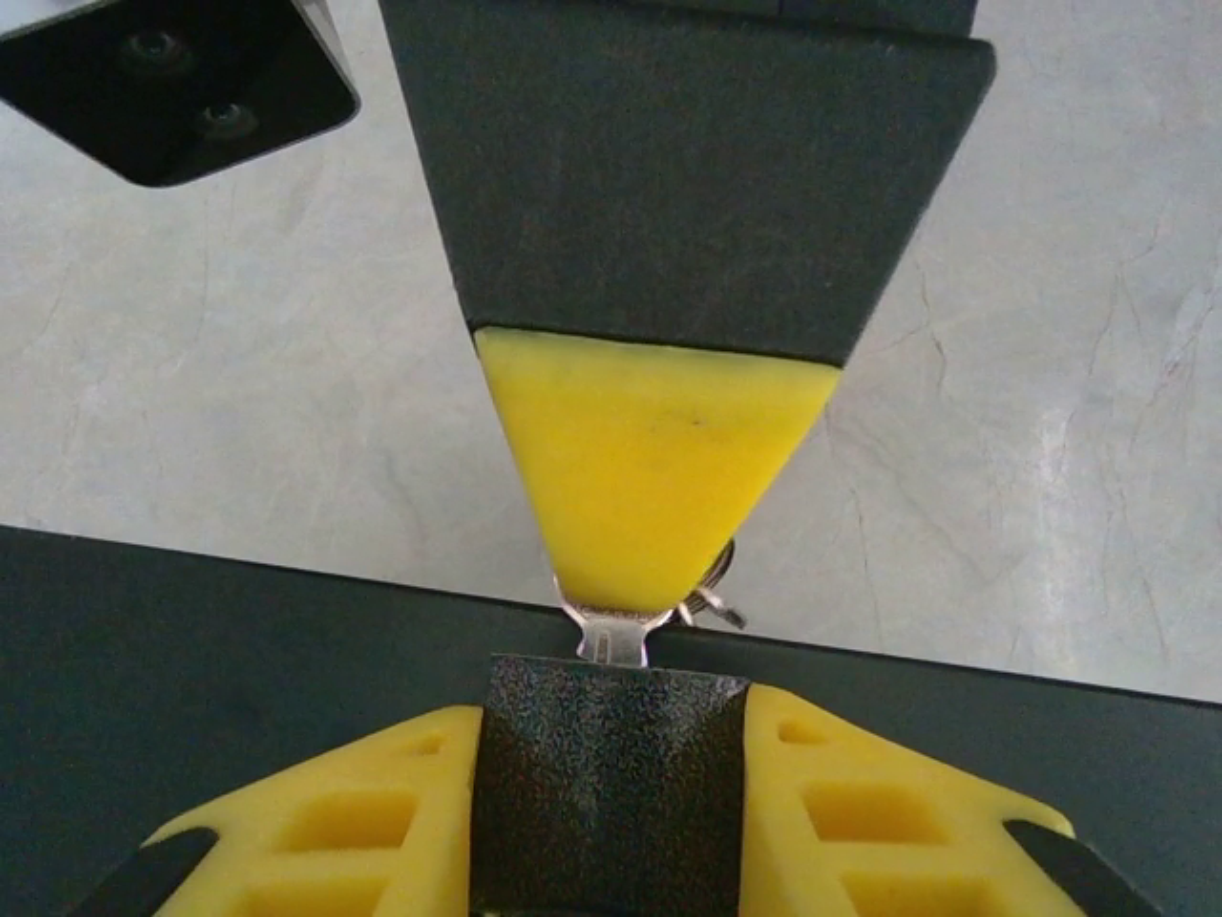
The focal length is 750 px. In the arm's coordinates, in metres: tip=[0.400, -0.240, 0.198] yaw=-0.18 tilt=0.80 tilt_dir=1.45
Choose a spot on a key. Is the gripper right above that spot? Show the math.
Key: pixel (615, 633)
Going straight down, the gripper lands at: (606, 744)
Error right in the picture ≈ 0.002 m
Error up in the picture ≈ 0.014 m
Picture right, in the arm's axes = (cos(yaw), sin(yaw)) = (cos(-0.18), sin(-0.18)) = (0.984, -0.179)
Picture up, in the arm's axes = (-sin(yaw), cos(yaw)) = (0.179, 0.984)
Move = error right × picture right + error up × picture up = 0.002 × (0.984, -0.179) + 0.014 × (0.179, 0.984) = (0.004, 0.013) m
New position = tip + move = (0.400, -0.240) + (0.004, 0.013) = (0.404, -0.227) m
Distance to move = √(0.004² + 0.013²) = 0.014 m
Lined up (within 0.02 m)? 0.014 < 0.02, so yes
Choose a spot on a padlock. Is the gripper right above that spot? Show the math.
Padlock: pixel (608, 820)
Going straight down, the gripper lands at: (606, 744)
Error right in the picture ≈ 0.000 m
Error up in the picture ≈ -0.008 m
Picture right, in the arm's axes = (cos(yaw), sin(yaw)) = (cos(-0.18), sin(-0.18)) = (0.984, -0.179)
Picture up, in the arm's axes = (-sin(yaw), cos(yaw)) = (0.179, 0.984)
Move = error right × picture right + error up × picture up = 0.000 × (0.984, -0.179) + (-0.008) × (0.179, 0.984) = (-0.001, -0.008) m
New position = tip + move = (0.400, -0.240) + (-0.001, -0.008) = (0.399, -0.248) m
Distance to move = √((-0.001)² + (-0.008)²) = 0.008 m
Lined up (within 0.02 m)? 0.008 < 0.02, so yes
